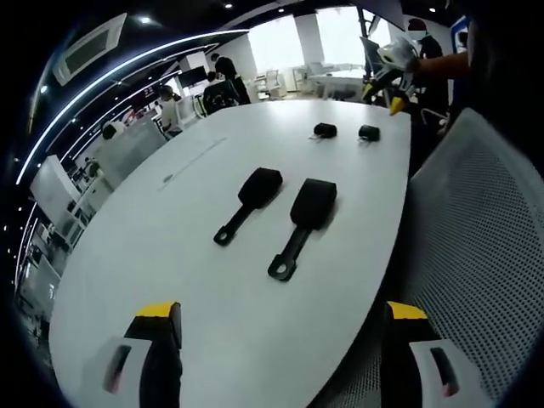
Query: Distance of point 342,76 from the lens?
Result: ~169.8 cm
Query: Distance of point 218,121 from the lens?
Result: ~71.2 cm
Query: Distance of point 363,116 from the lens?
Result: ~47.6 cm
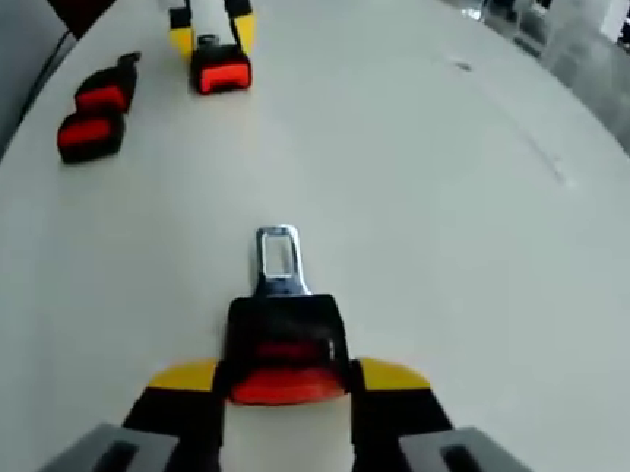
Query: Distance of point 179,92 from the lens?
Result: ~24.4 cm
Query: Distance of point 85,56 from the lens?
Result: ~28.6 cm
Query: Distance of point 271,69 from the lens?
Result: ~28.6 cm
